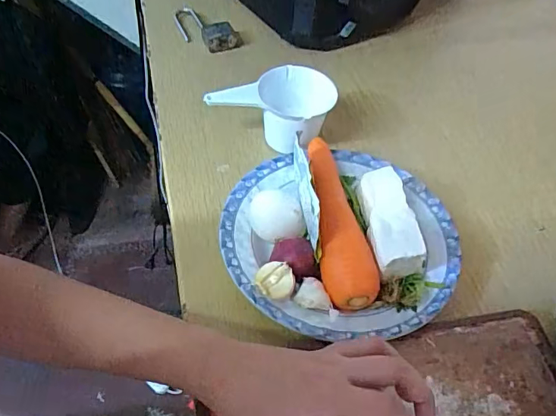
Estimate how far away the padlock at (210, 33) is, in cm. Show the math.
Edge pixels: (173, 17), (242, 43)
Actual span ≈ 10.2 cm
Span in pixels = √((242 - 173)² + (43 - 17)²) = 74 px
Focal length ≈ 470 px
Depth = focal length × actual span / span in pixels = 470 × 10.2 / 74 = 64.8 cm
